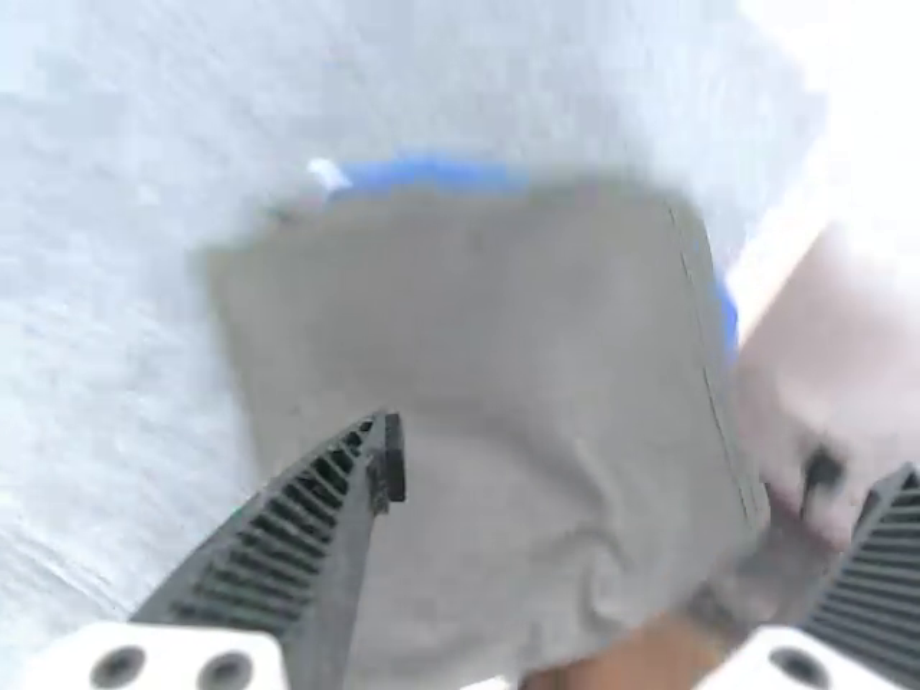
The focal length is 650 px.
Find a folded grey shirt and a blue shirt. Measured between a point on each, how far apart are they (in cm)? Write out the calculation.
Folded grey shirt: pixel (488, 417), depth ≈ 29.4 cm
Blue shirt: pixel (417, 174), depth ≈ 30.3 cm
Gap in the image plane ≈ 11.6 cm
Depth gap = 30.3 - 29.4 = 0.9 cm
Total distance = √(gap in the image plane² + depth gap²) = √(11.6² + 0.9²) = 11.6 cm
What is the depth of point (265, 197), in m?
0.295
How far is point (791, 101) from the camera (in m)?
0.330
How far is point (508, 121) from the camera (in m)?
0.307
